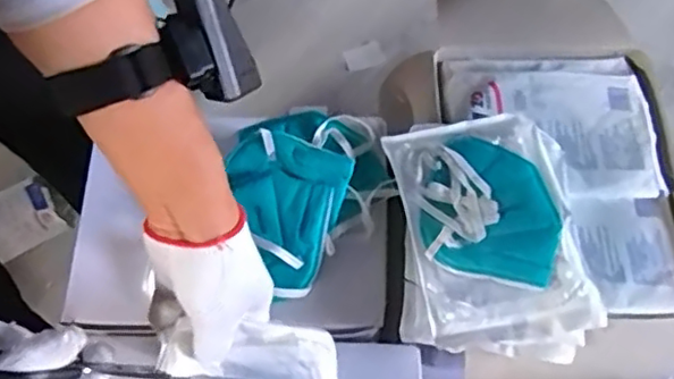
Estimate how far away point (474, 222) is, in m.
0.523
